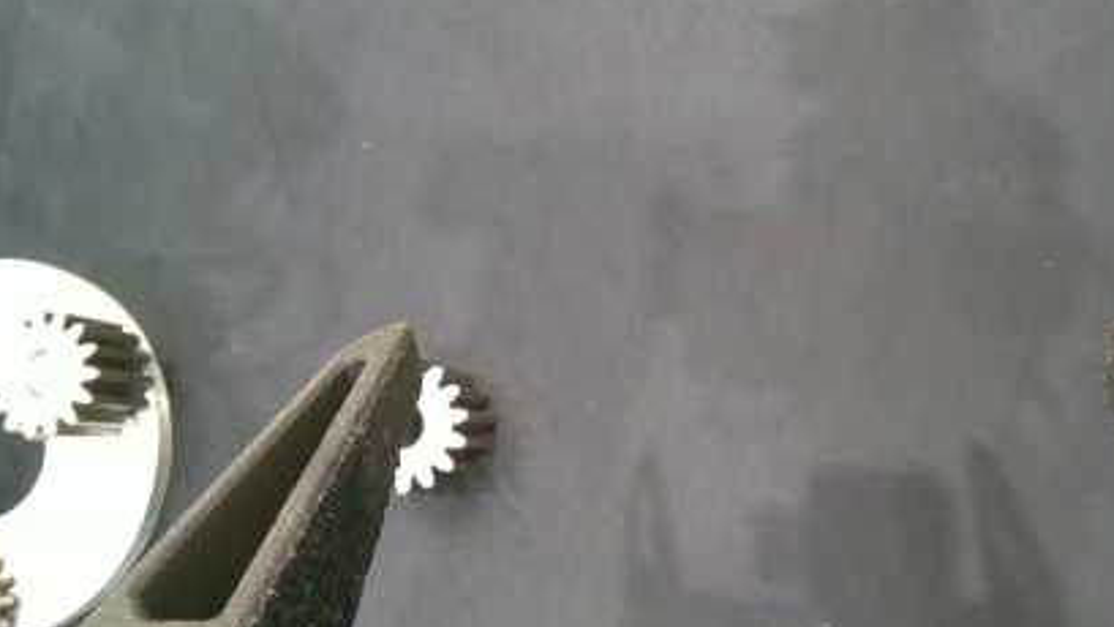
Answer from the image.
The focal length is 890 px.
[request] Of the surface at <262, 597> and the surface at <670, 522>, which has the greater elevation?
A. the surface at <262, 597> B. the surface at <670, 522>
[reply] A
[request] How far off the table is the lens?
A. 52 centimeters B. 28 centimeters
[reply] B
